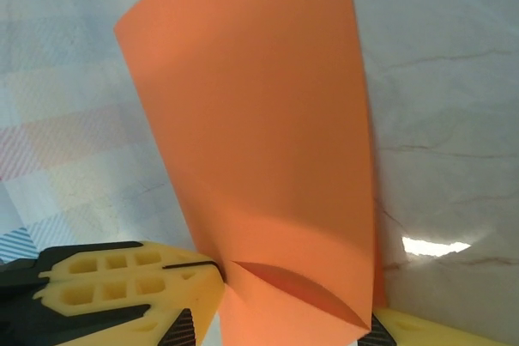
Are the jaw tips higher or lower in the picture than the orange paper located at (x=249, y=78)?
Lower.
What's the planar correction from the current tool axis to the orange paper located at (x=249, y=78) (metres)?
Left: 0.01 m, then up: 0.06 m.
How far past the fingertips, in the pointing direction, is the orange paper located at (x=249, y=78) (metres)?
0.03 m.
